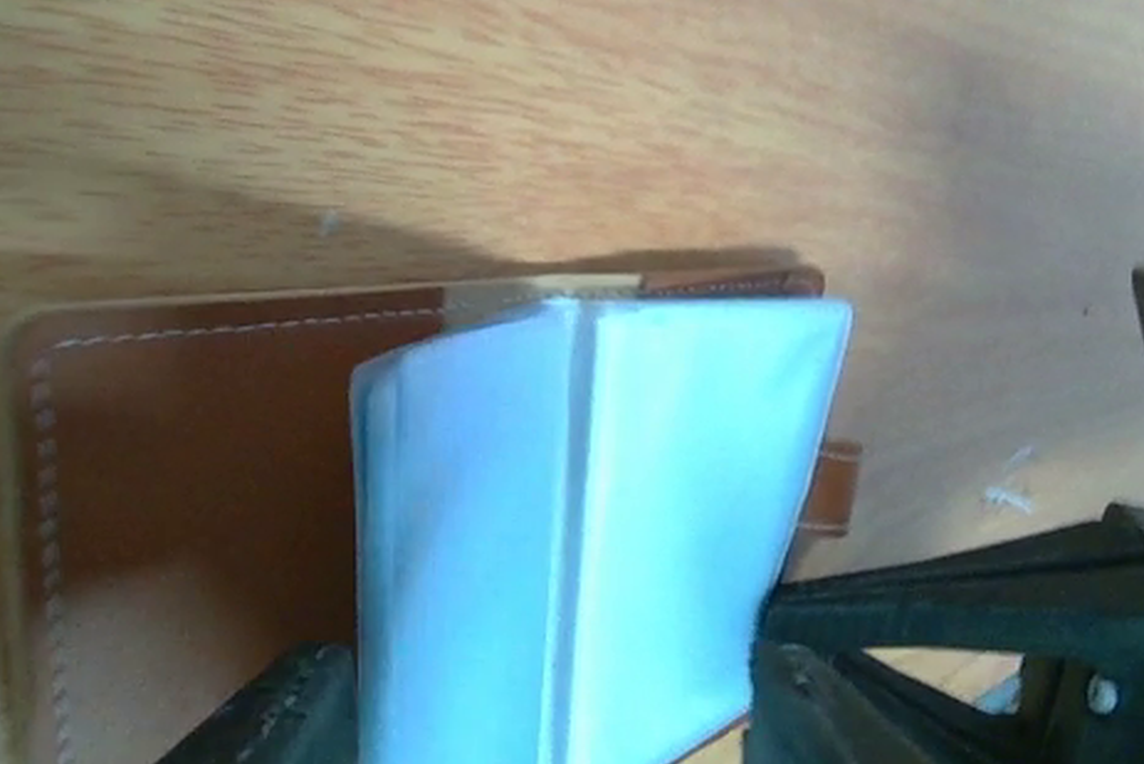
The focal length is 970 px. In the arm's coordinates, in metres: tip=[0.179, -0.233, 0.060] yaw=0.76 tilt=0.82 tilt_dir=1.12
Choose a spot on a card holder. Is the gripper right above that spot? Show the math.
Card holder: pixel (181, 438)
Spot straight below the gripper: (282, 551)
Gap right in the image ~ -0.014 m
Gap up in the image ~ 0.019 m
Image right, in the arm's axes = (cos(yaw), sin(yaw)) = (cos(0.76), sin(0.76)) = (0.725, 0.689)
Image up, in the arm's axes = (-sin(yaw), cos(yaw)) = (-0.689, 0.725)
Move = gap right * image right + gap up * image up = -0.014 * (0.725, 0.689) + 0.019 * (-0.689, 0.725) = (-0.023, 0.004) m
Goal = tip + move = (0.179, -0.233) + (-0.023, 0.004) = (0.156, -0.229) m
Distance to move = sqrt((-0.023)**2 + 0.004**2) = 0.023 m
Lined up (within 0.02 m)? 0.023 >= 0.02, so no
